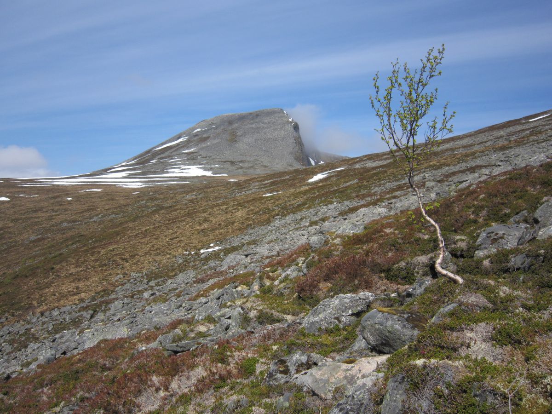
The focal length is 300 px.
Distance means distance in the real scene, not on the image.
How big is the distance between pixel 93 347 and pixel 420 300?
2051cm

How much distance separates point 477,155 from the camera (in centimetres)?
4703

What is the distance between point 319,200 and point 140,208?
155 ft

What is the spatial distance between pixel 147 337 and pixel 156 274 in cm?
1742

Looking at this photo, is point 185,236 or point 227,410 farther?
point 185,236

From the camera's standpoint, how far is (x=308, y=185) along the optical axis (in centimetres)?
6544

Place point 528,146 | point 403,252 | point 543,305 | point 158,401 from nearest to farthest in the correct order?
1. point 543,305
2. point 158,401
3. point 403,252
4. point 528,146

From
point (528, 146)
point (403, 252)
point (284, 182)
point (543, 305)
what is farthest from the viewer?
point (284, 182)

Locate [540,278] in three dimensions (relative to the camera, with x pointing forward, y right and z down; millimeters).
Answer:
(9406, 8347, 2270)

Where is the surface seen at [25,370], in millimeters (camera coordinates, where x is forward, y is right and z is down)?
(20250, -17032, 11100)

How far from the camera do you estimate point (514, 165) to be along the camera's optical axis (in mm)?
30594

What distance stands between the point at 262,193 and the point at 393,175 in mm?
27714

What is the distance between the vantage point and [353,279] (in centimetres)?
1559

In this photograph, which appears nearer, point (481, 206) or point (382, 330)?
point (382, 330)

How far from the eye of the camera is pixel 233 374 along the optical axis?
1061 centimetres

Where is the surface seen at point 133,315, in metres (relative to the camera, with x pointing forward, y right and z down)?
(25.00, -11.93, 9.08)

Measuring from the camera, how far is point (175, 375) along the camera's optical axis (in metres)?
11.6

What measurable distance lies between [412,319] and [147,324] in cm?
1878

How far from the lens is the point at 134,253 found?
139 feet

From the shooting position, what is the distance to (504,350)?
258 inches

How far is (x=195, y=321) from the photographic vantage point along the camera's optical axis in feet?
59.9

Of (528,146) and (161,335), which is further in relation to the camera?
(528,146)

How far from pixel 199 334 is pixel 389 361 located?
11.0 m
